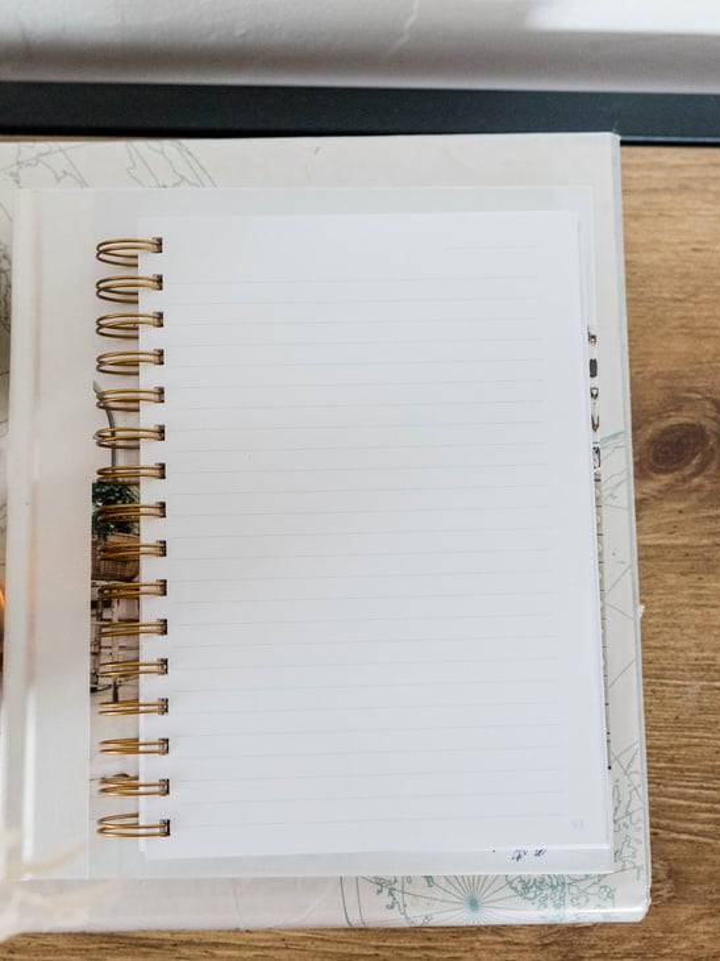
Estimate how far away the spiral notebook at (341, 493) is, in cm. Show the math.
Opposite edges: (306, 189), (306, 874)
Real size ≈ 27.6 cm
Apparent size = 874 − 189 = 685 px
Focal length ≈ 1060 px
Distance from the camera = focal length × real size / apparent size = 1060 × 27.6 / 685 = 42.7 cm
